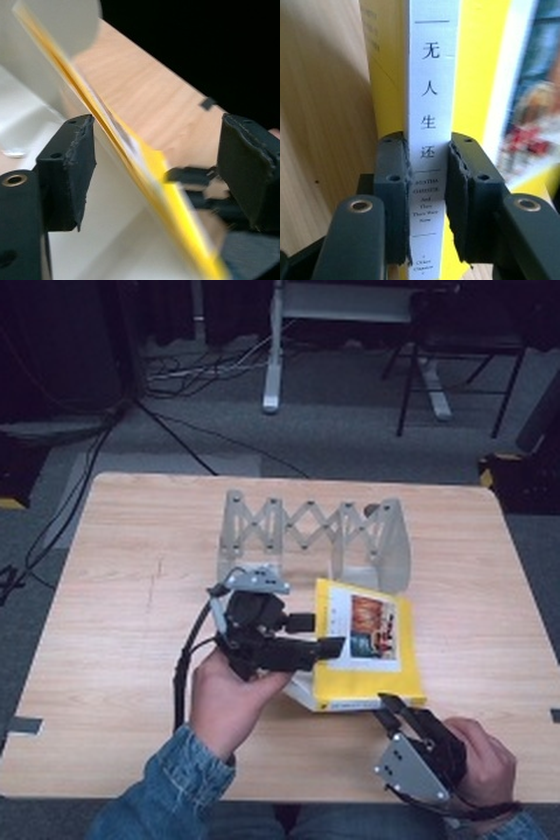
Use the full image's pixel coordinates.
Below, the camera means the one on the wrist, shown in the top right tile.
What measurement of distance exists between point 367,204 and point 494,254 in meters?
0.035

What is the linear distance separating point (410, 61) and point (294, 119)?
0.330 ft

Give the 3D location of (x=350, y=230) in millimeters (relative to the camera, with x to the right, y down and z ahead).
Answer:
(-13, 18, 58)

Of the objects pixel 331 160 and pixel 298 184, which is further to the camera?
pixel 331 160

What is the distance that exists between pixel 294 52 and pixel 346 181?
83mm

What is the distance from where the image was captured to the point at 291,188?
14.0cm

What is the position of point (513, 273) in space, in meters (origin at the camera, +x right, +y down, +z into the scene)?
(0.021, 0.029, 0.068)

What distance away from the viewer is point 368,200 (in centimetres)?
6.7

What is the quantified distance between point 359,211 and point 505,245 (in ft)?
0.111

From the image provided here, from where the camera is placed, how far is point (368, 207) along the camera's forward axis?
2.58 inches

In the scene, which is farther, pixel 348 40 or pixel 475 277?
pixel 475 277

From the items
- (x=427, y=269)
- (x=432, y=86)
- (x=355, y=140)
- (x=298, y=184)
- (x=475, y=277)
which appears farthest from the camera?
(x=475, y=277)

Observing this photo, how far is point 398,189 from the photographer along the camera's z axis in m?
0.071

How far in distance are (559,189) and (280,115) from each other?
1.794 m

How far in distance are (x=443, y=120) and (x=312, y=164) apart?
0.305 feet

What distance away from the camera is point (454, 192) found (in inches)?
3.35

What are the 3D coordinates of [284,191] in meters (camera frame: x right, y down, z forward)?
(-0.063, 0.024, 0.137)

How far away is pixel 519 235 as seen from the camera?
2.34 inches

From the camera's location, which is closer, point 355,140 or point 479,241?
point 479,241

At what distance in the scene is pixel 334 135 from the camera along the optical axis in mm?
177

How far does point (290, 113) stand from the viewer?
155 mm

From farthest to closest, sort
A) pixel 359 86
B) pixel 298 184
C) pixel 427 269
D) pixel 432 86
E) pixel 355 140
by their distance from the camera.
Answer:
1. pixel 359 86
2. pixel 355 140
3. pixel 298 184
4. pixel 427 269
5. pixel 432 86

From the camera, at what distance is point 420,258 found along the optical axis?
0.368ft
